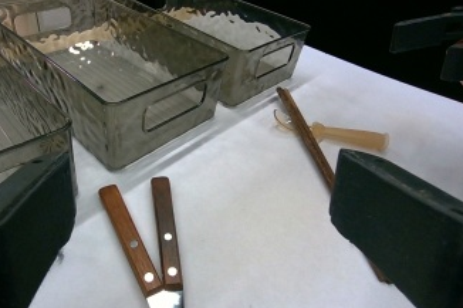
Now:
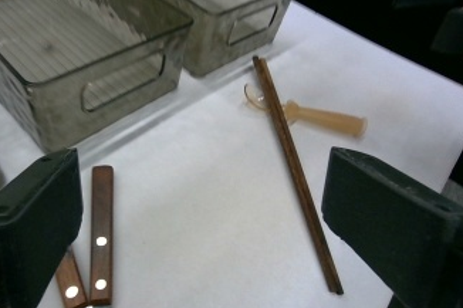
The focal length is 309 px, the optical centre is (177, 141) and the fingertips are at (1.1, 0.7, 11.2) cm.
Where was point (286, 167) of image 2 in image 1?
[320, 176]
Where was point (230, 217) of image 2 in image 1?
[277, 219]
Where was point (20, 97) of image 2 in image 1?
[94, 118]
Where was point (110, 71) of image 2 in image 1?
[164, 97]
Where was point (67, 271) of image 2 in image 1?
[142, 260]
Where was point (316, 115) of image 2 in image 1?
[340, 133]
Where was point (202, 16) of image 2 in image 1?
[234, 53]
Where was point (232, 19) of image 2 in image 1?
[258, 55]
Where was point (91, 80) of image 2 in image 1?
[150, 103]
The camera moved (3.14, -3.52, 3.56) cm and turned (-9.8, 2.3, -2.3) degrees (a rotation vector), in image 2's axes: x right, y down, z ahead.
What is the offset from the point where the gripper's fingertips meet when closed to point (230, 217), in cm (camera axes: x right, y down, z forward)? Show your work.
Same point in image 1: (277, 219)
Lens distortion: small
Corrected for the turn = (277, 219) rotated by (9.8, -2.3, 2.3) degrees = (259, 168)
Shift in y = 168 − 217 = -49 px
Pixels from centre = 168 − 141 = 27 px
Depth = (focal length × move down − pixels from centre × move ahead) / shift = (309 × (-3.52) − 27 × 3.56) / (-49) = (-1087.68 − 96.12) / (-49) = -1183.8 / (-49) = 24.2 cm
Right of the camera = (x − centre x) × depth / focal length = (230 − 177) × 24.2 / 309 = 4.2 cm
Down from the camera = (y − centre y) × depth / focal length = (217 − 141) × 24.2 / 309 = 6.0 cm
Offset = (right, down, depth) − fingertips = (4.2, 6.0, 24.2) − (1.1, 0.7, 11.2) = (3.1, 5.3, 13.0) cm
Is that point where the fingertips would close? no
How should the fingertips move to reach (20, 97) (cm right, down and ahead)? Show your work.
Same point in image 1: (94, 118)
Lens distortion: small
Corrected for the turn = (94, 118) rotated by (9.8, -2.3, 2.3) degrees = (80, 59)
Shift in x = 80 − 20 = 60 px
Pixels from centre = 80 − 177 = -97 px
Depth = (focal length × move right − pixels from centre × move ahead) / shift = (309 × 3.14 − (-97) × 3.56) / 60 = (970.26 − (-345.32)) / 60 = 1315.58 / 60 = 21.9 cm
Right of the camera = (x − centre x) × depth / focal length = (20 − 177) × 21.9 / 309 = -11.1 cm
Down from the camera = (y − centre y) × depth / focal length = (97 − 141) × 21.9 / 309 = -3.1 cm
Offset = (right, down, depth) − fingertips = (-11.1, -3.1, 21.9) − (1.1, 0.7, 11.2) = (-12.2, -3.8, 10.7) cm
Is that point where the fingertips would close? no
